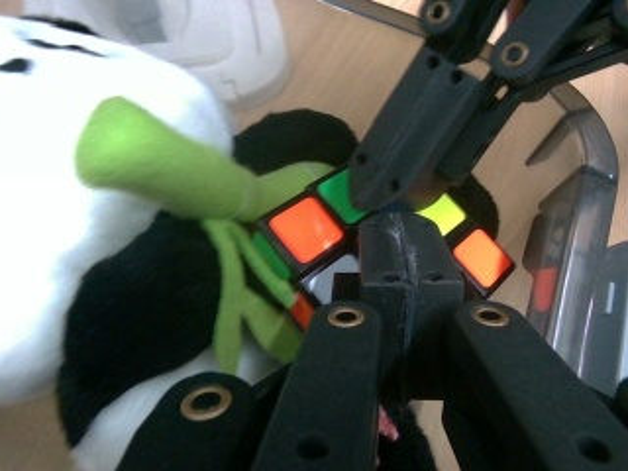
Compare the spot at (150, 293) with the spot at (340, 277): which one is closer to the camera?
=> The spot at (340, 277).
how far away is the spot at (34, 110) from the camera in this shot
=> ~12cm.
Measure the straight-line distance from the spot at (4, 367) to the spot at (150, 293).
=> ~4cm.
Range to the spot at (93, 371)?
=> ~11cm.
What's the 3D distance the spot at (93, 371) to the spot at (136, 369)?
=> ~1cm.
How far into the scene is the spot at (273, 228), counting from the camera?
=> ~11cm.
How far back from the lens is the spot at (136, 369)?
=> ~11cm.
Not the pixel distance, the real one: how far is the spot at (340, 277) from the spot at (34, 110)?
=> ~10cm.
